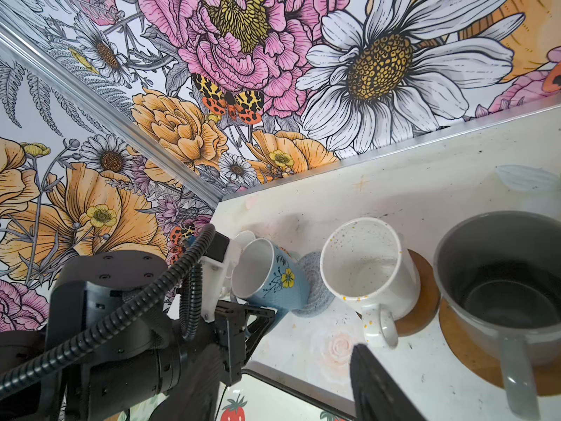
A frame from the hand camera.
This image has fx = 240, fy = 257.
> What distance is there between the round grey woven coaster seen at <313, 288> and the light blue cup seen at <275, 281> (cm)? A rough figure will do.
Roughly 10cm.
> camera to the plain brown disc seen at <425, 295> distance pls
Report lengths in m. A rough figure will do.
It's roughly 0.27m from the lens.
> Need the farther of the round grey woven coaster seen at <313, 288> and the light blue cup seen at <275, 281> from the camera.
The round grey woven coaster is more distant.
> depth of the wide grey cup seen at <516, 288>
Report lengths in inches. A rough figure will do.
Roughly 9in from the viewpoint.
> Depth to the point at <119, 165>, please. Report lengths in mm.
The camera is 678mm from the point at <119, 165>.
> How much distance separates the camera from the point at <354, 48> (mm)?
It's 362mm away.
